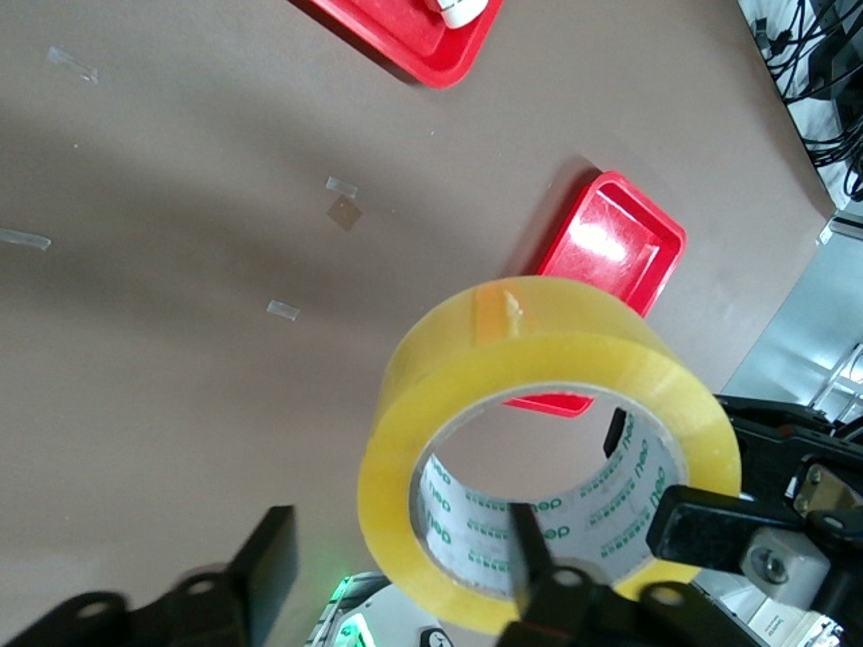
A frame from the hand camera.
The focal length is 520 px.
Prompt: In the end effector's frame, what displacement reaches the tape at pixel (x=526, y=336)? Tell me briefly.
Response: 39 millimetres to the right, 59 millimetres up and 9 millimetres forward, gripper frame.

